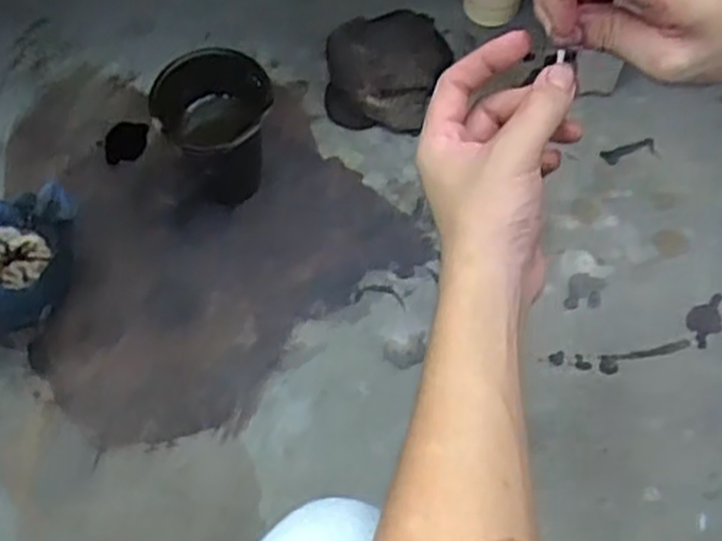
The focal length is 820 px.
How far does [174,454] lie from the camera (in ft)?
2.462

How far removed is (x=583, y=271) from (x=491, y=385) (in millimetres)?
460

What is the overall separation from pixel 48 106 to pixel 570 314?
60.2 centimetres

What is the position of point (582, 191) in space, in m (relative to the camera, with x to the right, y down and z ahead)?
(0.226, -0.080, 0.865)

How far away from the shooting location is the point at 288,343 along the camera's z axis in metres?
0.803

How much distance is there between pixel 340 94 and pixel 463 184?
18.57 inches

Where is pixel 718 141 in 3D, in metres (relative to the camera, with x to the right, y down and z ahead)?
(0.374, -0.135, 0.896)

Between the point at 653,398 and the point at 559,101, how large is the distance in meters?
0.422

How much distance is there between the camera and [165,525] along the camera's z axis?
2.340 feet

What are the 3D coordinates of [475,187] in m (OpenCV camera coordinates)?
(0.059, -0.043, 0.438)

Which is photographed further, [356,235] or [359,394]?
[356,235]

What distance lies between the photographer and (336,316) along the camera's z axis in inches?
32.12

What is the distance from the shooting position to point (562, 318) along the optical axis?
80.6 centimetres

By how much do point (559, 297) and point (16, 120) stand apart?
0.629m

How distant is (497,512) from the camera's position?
35.5 cm

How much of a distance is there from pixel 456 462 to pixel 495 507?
2.5cm

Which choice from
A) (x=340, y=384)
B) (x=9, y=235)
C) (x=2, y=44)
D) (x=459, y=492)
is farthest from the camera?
(x=2, y=44)

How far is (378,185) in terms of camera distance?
882mm

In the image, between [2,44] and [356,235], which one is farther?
[2,44]

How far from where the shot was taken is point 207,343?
0.807 meters

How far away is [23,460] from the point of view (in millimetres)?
741

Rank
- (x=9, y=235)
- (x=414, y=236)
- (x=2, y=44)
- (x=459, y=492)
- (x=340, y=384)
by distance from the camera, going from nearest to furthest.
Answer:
(x=459, y=492) → (x=9, y=235) → (x=340, y=384) → (x=414, y=236) → (x=2, y=44)

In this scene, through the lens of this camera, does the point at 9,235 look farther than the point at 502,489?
Yes
